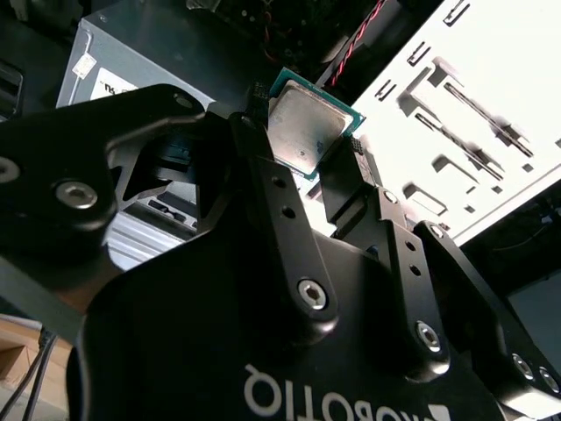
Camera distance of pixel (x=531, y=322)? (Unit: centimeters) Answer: It's roughly 125 centimeters from the lens.
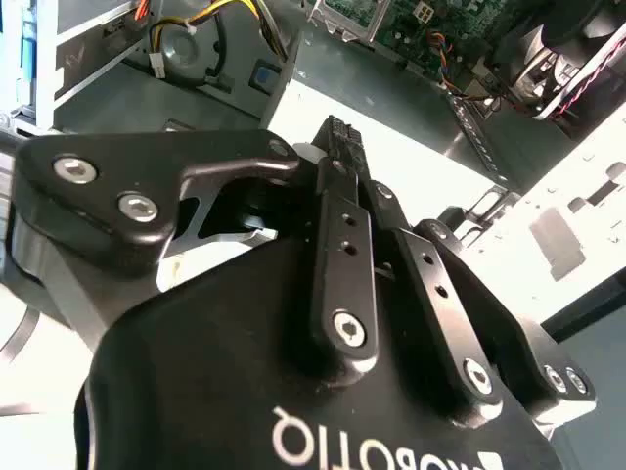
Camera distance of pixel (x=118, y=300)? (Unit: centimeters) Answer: It's roughly 7 centimeters from the lens.
